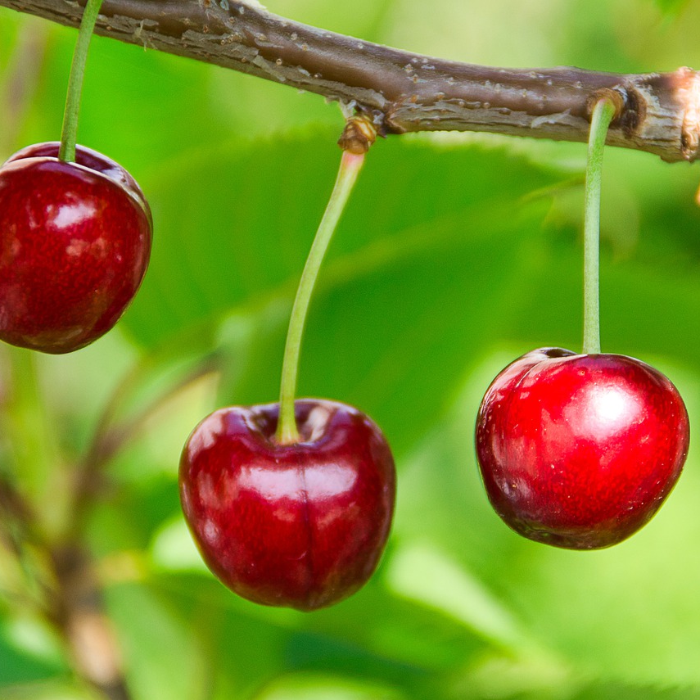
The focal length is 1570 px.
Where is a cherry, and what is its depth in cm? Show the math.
Location: (289, 502)
Opposite edges: (182, 467), (387, 534)
Size in pixels = √((387 − 182)² + (534 − 467)²) = 216 px
Real size ≈ 2.4 cm
Distance = focal length × real size ÷ size in pixels = 1570 × 2.4 ÷ 216 = 17.4 cm
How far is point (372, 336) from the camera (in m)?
0.250
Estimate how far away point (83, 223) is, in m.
0.161
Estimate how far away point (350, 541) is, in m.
0.175
